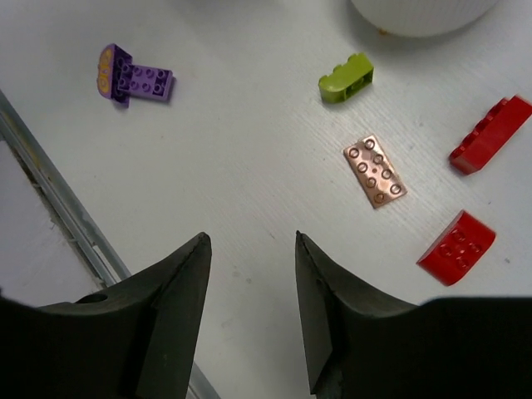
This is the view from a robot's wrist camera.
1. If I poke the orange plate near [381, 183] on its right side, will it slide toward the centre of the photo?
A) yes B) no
A
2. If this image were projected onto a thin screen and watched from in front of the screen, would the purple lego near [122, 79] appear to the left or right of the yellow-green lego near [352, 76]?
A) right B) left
B
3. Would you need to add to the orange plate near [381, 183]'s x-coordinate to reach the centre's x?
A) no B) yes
A
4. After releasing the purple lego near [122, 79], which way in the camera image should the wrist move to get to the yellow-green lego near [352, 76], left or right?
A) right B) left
A
